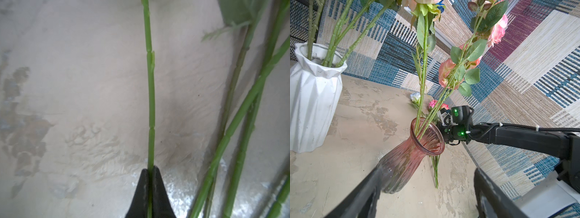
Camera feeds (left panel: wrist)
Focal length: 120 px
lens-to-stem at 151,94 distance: 12.7 centimeters
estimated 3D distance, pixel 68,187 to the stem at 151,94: 14.4 centimeters
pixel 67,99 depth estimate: 16.0 centimeters
